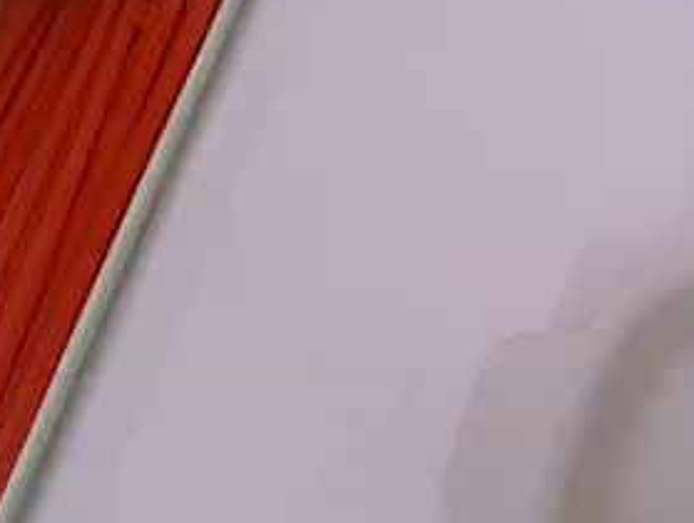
Which one is deeper in the image, the spot at (394, 422) or the spot at (138, 173)?
spot at (138, 173)

I'm wondering how far the spot at (138, 173) is from the spot at (108, 332). Give it in mm. Just the number.
56

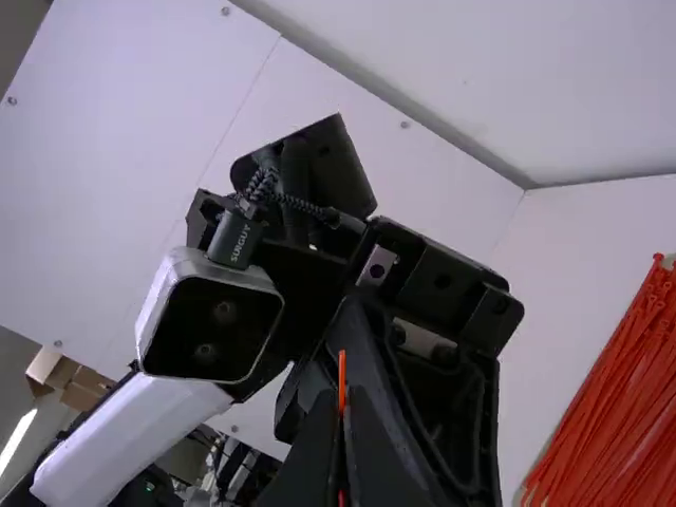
Which one is deeper in the image, the spot at (614, 242) or the spot at (23, 90)?
spot at (23, 90)

I'm wondering how far the spot at (23, 90) is from the spot at (480, 216). Give it in mm. Just the number.
944

